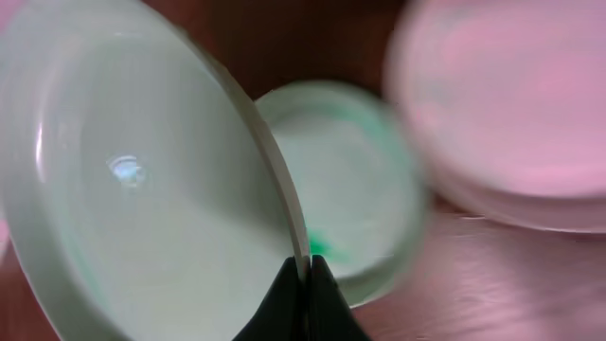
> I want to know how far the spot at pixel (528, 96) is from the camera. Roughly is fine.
19cm
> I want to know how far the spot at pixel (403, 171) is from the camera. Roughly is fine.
23cm
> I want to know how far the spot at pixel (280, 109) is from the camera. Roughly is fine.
28cm
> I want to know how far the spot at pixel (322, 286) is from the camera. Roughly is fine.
7cm
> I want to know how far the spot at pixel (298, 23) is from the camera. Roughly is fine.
25cm
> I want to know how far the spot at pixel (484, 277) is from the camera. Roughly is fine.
23cm
